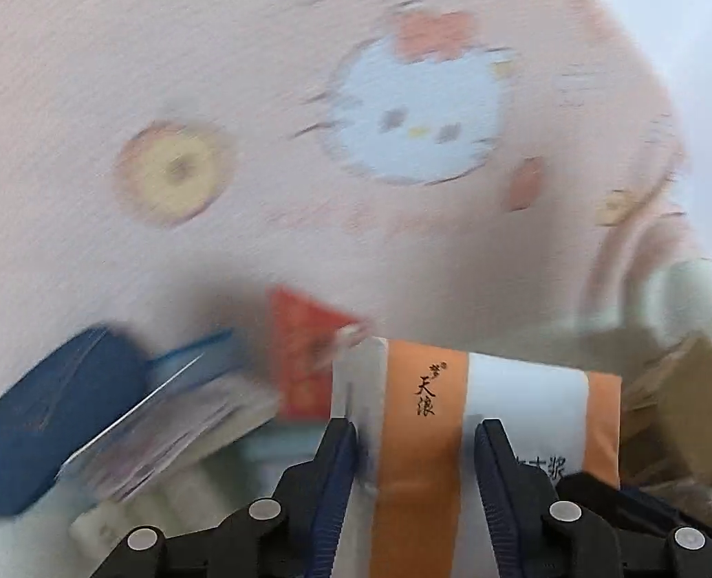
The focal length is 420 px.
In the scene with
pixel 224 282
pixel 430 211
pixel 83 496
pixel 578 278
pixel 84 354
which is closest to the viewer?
pixel 83 496

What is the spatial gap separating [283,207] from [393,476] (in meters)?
0.217

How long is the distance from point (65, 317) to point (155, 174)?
104 millimetres

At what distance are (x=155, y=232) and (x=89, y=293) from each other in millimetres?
57

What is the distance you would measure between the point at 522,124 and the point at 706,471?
476 millimetres

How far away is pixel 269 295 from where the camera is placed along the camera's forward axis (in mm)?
317

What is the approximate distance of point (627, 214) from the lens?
0.522 m

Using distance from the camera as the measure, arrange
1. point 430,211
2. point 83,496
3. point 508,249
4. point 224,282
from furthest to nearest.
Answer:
point 508,249
point 430,211
point 224,282
point 83,496

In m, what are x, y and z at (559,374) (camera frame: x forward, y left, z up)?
(0.134, -0.071, -0.030)

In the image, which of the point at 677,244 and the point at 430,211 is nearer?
the point at 430,211

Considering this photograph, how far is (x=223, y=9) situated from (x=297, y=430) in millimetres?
275

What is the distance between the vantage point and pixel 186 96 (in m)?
0.207

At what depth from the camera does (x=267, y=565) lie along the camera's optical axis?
0.063 m

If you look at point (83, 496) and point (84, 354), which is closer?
point (83, 496)

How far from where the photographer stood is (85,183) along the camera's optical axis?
197mm

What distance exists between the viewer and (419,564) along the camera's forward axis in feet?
0.341

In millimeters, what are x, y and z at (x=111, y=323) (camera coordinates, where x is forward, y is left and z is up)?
(242, 160, -19)

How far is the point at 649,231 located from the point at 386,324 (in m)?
0.410

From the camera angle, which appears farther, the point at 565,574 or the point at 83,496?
the point at 83,496

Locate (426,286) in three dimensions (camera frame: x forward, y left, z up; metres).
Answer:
(0.406, -0.068, 0.002)

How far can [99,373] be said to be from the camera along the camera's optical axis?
0.705ft

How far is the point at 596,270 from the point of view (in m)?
0.548

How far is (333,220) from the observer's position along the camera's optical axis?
0.319 m
